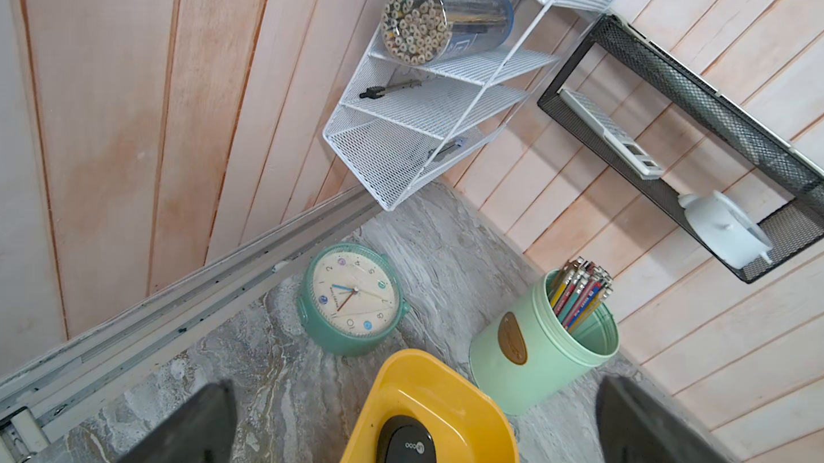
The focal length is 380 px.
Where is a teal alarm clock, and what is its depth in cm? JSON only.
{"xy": [351, 304], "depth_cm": 44.3}
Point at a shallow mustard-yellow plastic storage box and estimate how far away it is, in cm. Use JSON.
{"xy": [419, 389], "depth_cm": 42.9}
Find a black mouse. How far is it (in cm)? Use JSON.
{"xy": [404, 449], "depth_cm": 36.6}
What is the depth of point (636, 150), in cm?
53.2
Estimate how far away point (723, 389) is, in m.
0.615
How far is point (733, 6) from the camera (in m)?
0.492
